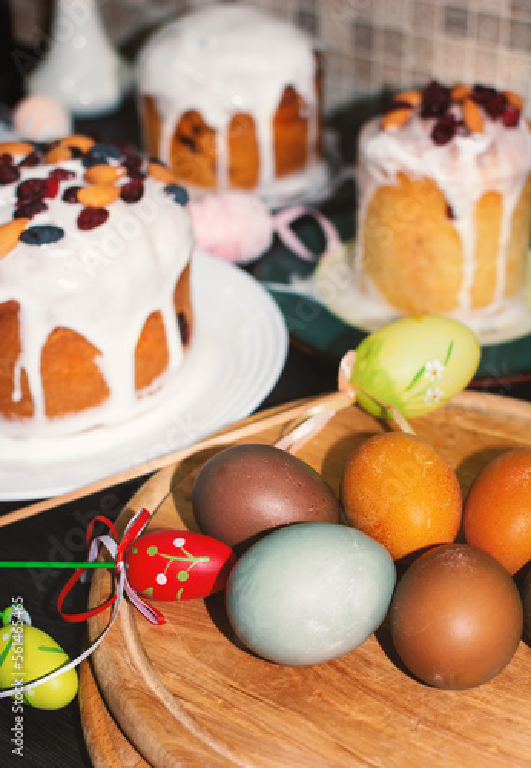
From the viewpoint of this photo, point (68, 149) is 0.63 m away.
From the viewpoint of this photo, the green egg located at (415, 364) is 0.55 m away.
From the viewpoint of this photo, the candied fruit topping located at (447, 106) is 0.64 m away.
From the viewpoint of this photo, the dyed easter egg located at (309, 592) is 0.44 m away.
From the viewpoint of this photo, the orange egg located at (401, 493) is 0.49 m away.
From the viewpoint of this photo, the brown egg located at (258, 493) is 0.49 m away.
